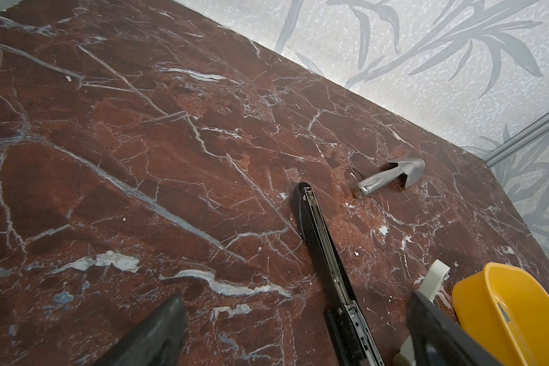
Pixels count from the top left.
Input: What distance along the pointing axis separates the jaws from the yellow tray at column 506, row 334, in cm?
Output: ~10.2 cm
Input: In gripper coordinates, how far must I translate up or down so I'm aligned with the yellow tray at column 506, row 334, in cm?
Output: 19.3 cm down
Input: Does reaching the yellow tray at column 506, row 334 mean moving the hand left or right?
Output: right
